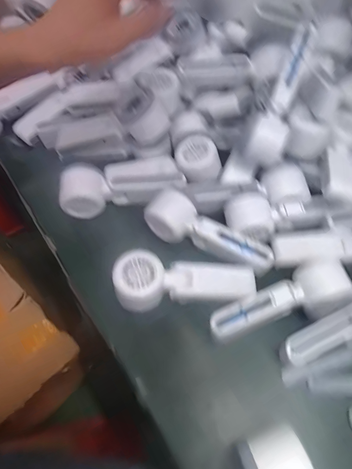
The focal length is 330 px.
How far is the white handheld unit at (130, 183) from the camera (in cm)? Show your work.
Endpoints: (58, 193), (186, 182)
Actual size ≈ 18.2 cm
Size in pixels = √((186 − 58)² + (193 − 182)²) = 128 px
Depth = focal length × actual size / size in pixels = 330 × 18.2 / 128 = 46.9 cm
